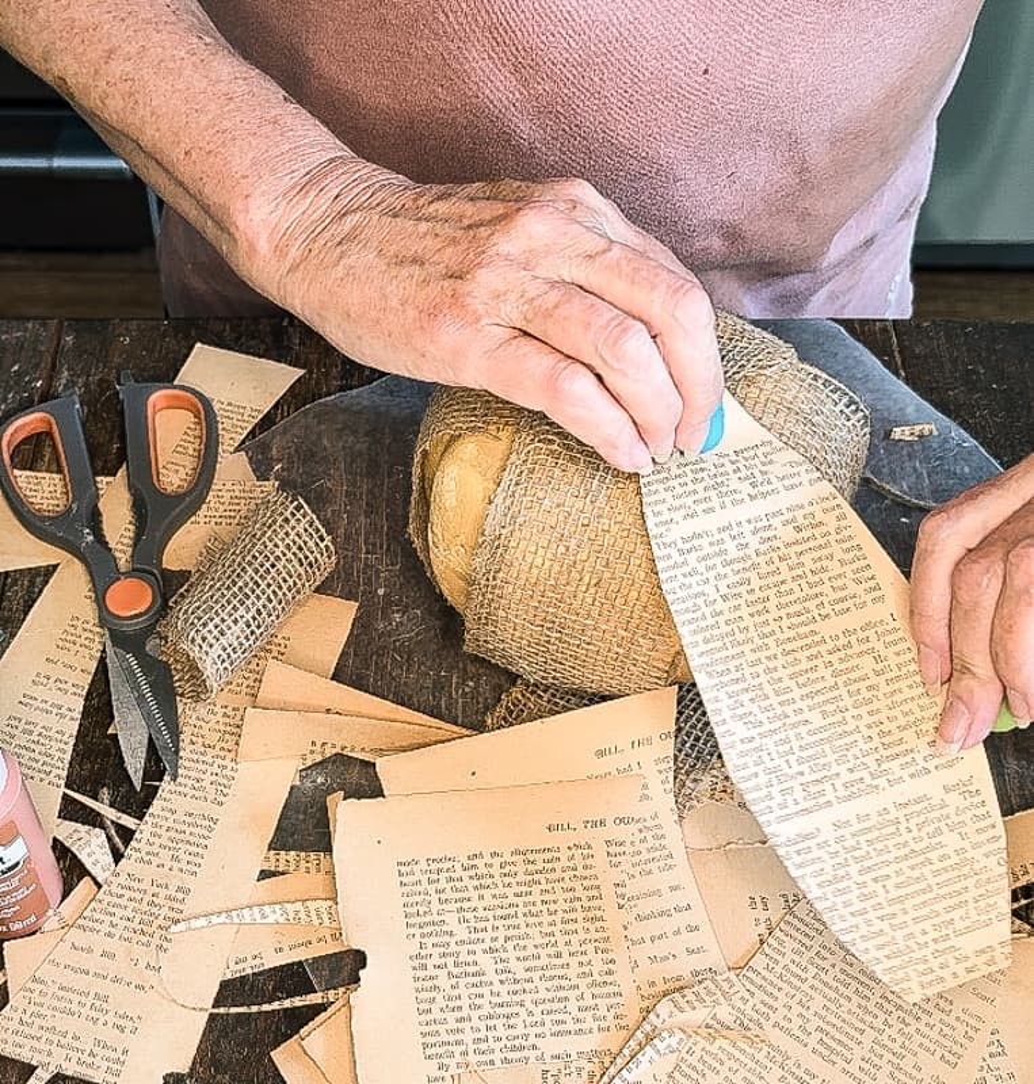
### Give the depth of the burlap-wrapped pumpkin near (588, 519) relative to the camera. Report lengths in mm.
674

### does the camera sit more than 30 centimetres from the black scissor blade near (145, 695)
Yes

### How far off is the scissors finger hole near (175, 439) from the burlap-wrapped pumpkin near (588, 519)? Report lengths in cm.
19.0

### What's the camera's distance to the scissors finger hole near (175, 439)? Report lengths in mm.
788

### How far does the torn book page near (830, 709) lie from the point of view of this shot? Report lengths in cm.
65.4

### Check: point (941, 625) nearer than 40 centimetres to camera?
No

